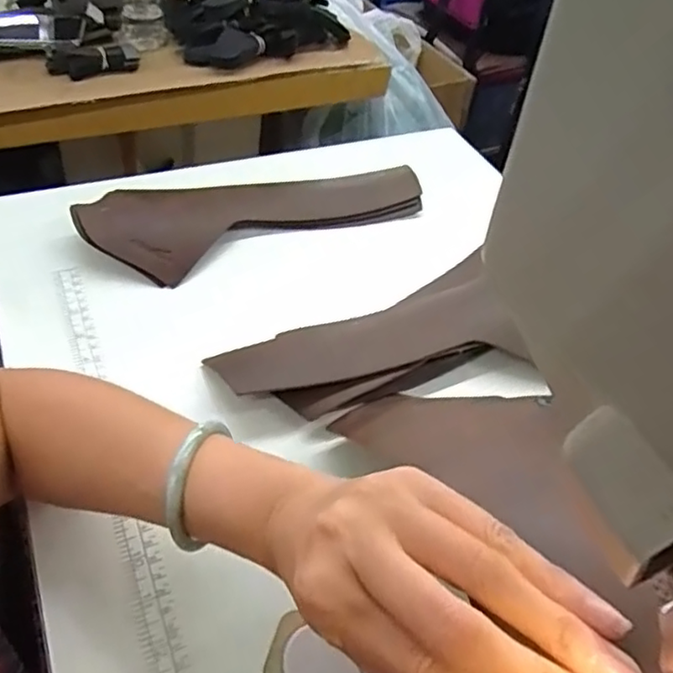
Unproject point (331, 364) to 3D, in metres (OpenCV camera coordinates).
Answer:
(-0.005, 0.022, 0.521)

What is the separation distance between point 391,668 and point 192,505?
0.126 meters

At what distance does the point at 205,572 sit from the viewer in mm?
387

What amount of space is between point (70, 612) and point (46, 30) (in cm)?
67.4

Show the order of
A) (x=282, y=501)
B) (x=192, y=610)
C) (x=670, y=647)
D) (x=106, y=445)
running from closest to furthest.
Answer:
1. (x=670, y=647)
2. (x=282, y=501)
3. (x=106, y=445)
4. (x=192, y=610)

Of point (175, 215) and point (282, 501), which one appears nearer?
point (282, 501)

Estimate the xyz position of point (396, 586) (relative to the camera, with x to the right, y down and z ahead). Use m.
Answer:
(0.017, 0.073, 0.199)

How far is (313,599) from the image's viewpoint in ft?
0.679

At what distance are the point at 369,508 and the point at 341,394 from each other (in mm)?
245

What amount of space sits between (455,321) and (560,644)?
1.257 ft

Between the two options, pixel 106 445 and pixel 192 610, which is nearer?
pixel 106 445

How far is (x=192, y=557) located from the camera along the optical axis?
1.276 feet

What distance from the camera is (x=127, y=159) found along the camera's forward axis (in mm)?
740

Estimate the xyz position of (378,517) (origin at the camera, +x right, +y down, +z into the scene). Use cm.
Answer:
(1.3, 5.7, 21.2)

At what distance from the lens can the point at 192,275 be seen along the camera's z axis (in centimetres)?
52.6

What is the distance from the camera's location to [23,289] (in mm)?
509

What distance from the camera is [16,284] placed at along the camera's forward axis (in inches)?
20.16

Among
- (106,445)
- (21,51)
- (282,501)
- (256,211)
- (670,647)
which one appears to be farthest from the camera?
(21,51)

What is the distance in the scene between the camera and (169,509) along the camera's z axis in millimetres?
300

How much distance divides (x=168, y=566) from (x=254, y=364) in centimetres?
15.7

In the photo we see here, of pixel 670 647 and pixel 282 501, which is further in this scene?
pixel 282 501

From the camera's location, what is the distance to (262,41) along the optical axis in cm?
71.4

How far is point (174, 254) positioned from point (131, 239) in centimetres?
3.8
